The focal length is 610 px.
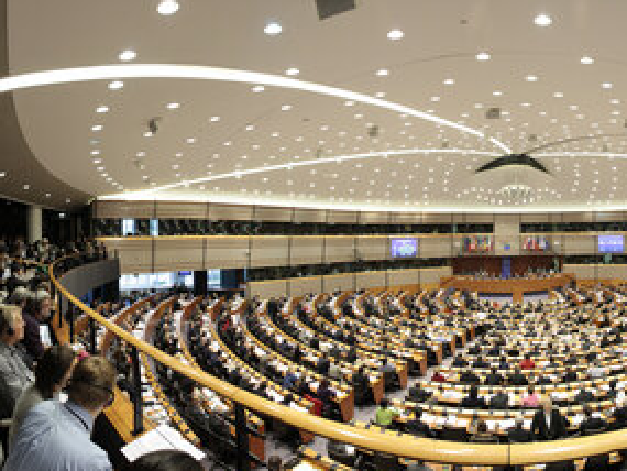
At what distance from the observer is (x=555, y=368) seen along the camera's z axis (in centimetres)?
1413

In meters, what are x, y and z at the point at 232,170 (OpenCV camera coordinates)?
(-2.34, -2.11, 20.85)

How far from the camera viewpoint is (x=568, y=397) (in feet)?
35.9

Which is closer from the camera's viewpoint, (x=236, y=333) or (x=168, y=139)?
(x=168, y=139)

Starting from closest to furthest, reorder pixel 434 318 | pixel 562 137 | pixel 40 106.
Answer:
pixel 40 106 < pixel 562 137 < pixel 434 318

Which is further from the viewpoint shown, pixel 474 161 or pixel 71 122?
pixel 474 161

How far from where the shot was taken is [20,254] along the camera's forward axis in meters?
20.2

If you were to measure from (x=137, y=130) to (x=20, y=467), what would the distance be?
10902 mm

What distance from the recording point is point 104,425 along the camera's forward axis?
3.80m

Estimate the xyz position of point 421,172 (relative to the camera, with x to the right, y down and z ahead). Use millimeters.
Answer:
(4420, -2481, 23569)

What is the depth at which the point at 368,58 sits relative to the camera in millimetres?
8816

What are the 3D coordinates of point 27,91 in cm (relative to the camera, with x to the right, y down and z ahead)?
(-349, -186, 890)

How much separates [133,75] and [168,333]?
10.4 m

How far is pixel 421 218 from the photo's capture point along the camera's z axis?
38477 mm

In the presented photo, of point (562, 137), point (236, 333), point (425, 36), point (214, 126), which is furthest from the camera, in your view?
point (236, 333)

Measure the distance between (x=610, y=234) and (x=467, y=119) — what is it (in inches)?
1086

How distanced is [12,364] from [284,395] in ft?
28.1

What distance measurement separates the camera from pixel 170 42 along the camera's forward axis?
298 inches

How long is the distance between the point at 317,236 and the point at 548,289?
15244mm

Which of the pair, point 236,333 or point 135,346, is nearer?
point 135,346

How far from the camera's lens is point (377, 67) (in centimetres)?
932

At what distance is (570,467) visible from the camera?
6.57 meters

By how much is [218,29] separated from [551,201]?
2910cm
